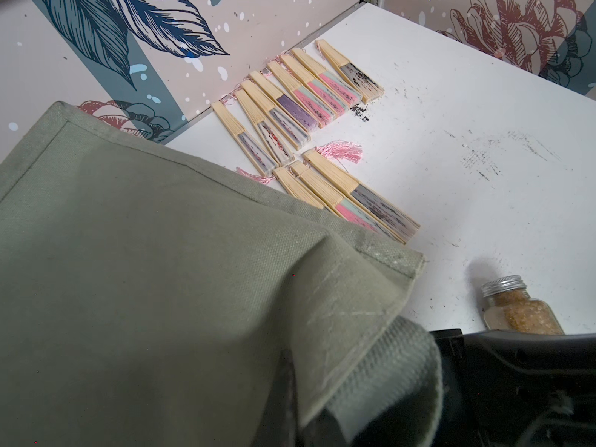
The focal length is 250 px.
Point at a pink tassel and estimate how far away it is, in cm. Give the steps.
Location: (339, 149)
Edge pixels: (320, 146), (362, 154)
Apparent size = √((362 − 320)² + (154 − 146)²) = 43 px
Actual size ≈ 7.2 cm
Depth = focal length × actual size ÷ apparent size = 250 × 7.2 ÷ 43 = 41.9 cm
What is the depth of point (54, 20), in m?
0.33
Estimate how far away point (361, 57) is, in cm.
54.4
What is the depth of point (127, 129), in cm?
46.6
